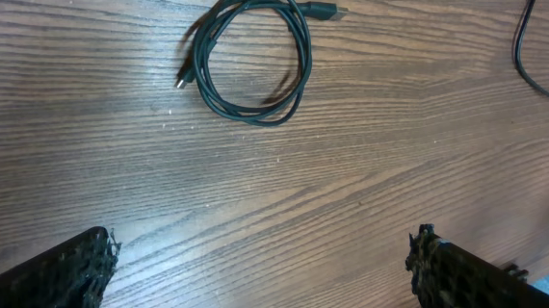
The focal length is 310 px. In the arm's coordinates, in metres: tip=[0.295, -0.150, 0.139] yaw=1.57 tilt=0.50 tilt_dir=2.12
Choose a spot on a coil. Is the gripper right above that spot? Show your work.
Coil: at (249, 58)
Where the gripper would land: (178, 142)
Error right in the image ≈ 0.056 m
Error up in the image ≈ 0.061 m
Image right, in the arm's axes = (cos(yaw), sin(yaw)) = (cos(1.57), sin(1.57)) = (0.001, 1.000)
Image up, in the arm's axes = (-sin(yaw), cos(yaw)) = (-1.000, 0.001)
Move = error right * image right + error up * image up = 0.056 * (0.001, 1.000) + 0.061 * (-1.000, 0.001) = (-0.061, 0.056) m
Target = tip + move = (0.295, -0.150) + (-0.061, 0.056) = (0.234, -0.094) m
Distance to move = sqrt((-0.061)^2 + 0.056^2) = 0.083 m
Lined up (within 0.02 m)? 0.083 >= 0.02, so no
